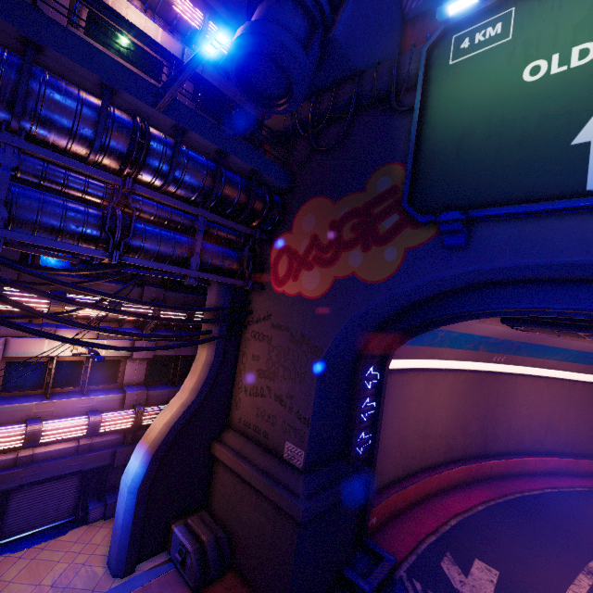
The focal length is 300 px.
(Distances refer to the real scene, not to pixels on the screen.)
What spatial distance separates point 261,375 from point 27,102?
10.6 metres

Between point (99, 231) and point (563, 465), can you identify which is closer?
point (99, 231)

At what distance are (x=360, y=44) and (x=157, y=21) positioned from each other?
371 inches

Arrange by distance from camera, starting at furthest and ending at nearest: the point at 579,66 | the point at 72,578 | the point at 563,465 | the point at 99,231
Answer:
the point at 563,465 → the point at 72,578 → the point at 99,231 → the point at 579,66

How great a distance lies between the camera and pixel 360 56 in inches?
404

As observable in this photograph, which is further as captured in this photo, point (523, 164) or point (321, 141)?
point (321, 141)

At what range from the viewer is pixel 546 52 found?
21.9 ft

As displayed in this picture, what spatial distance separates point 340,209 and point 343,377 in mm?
6396

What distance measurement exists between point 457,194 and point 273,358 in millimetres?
8434

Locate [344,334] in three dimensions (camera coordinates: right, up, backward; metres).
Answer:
(1.68, -1.32, -10.43)

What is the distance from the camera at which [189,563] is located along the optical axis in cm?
1027

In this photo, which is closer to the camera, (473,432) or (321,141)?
(321,141)

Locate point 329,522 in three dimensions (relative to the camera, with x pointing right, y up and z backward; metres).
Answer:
(1.21, -8.28, -10.88)

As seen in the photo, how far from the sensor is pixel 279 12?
866cm

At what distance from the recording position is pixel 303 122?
486 inches

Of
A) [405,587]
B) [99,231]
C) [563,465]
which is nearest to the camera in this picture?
[99,231]

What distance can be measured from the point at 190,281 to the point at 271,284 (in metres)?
3.50

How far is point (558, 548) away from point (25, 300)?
26.8 m

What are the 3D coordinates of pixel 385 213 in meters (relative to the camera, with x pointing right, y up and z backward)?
(2.87, 2.67, -9.53)

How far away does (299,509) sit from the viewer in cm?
935

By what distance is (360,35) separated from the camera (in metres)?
10.2

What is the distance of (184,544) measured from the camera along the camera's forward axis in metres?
10.6

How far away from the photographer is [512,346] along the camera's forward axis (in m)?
21.9
